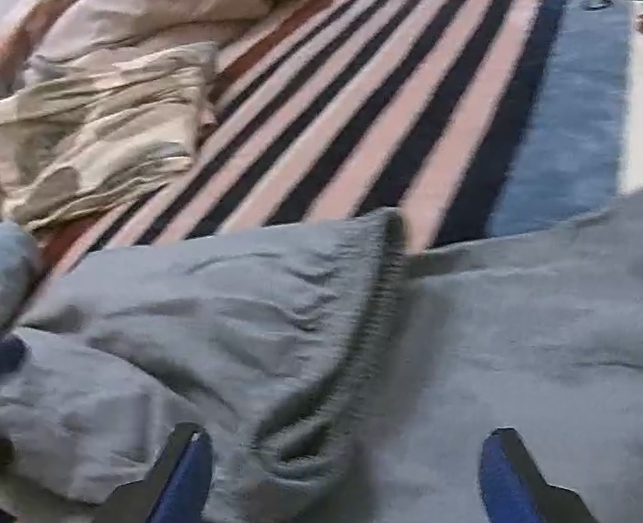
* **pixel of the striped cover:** x=443, y=46
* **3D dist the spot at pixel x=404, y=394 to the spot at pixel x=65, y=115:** 56.8 centimetres
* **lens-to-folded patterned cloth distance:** 57.1 centimetres
